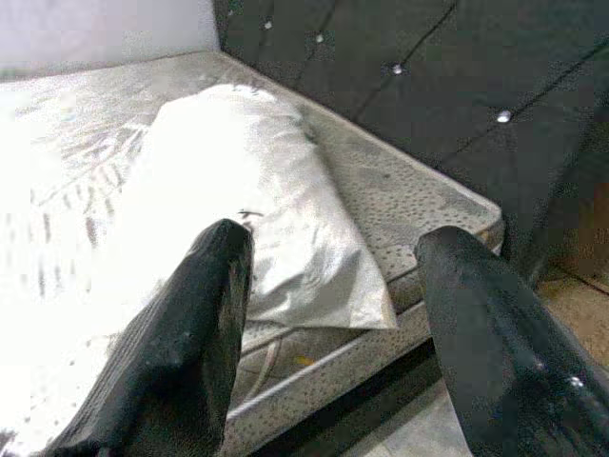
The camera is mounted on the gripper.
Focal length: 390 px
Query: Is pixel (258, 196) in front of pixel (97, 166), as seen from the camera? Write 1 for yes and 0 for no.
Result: 1
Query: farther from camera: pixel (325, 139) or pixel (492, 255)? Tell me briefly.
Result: pixel (325, 139)
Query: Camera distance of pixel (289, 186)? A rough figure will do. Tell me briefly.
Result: Maybe 57 cm.
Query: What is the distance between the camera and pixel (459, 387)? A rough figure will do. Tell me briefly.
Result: Close to 8 cm.
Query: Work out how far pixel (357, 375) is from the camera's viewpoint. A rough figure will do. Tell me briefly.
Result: I'd say 69 cm.
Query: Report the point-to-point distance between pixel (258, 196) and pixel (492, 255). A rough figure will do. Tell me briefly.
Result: Best guess: 47 cm.
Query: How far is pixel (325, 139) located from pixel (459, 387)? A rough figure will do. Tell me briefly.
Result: It's about 96 cm.
